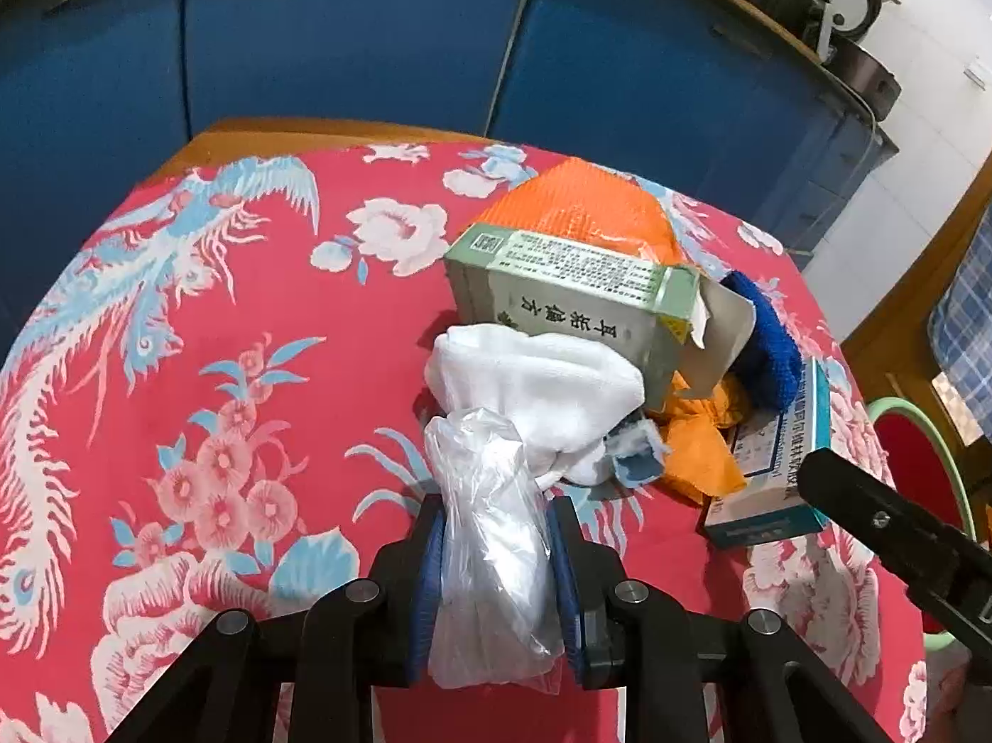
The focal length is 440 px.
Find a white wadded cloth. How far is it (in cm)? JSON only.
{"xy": [540, 381], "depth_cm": 12.7}
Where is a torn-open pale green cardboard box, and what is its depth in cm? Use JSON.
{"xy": [569, 292], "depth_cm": 13.1}
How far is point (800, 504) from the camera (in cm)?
12.5
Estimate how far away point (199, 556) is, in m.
0.117
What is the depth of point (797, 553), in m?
0.168
